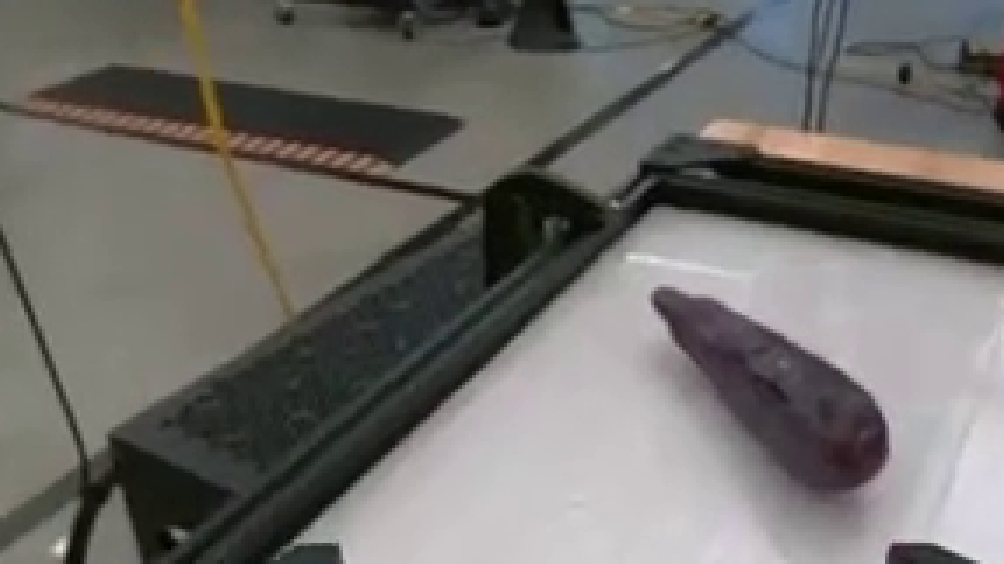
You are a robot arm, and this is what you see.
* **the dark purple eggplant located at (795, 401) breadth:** 0.040 m
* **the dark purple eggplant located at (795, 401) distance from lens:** 0.460 m
